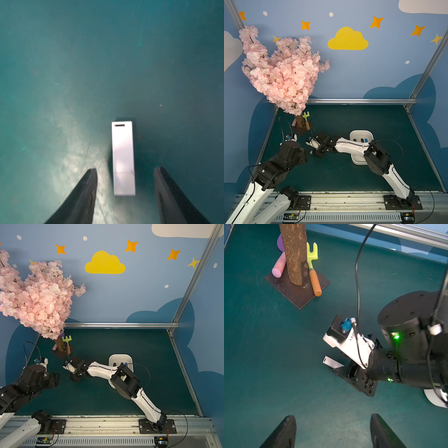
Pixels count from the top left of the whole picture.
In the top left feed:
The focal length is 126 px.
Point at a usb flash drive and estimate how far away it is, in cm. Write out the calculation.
Pixel: (123, 154)
Opposite edges: (112, 158), (133, 158)
Size in pixels = 133 - 112 = 21 px
Real size: about 1.8 cm
Depth = focal length * real size / size in pixels = 126 * 1.8 / 21 = 10.8 cm
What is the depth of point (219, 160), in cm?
10.6
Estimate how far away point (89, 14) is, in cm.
13.9
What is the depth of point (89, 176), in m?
0.081
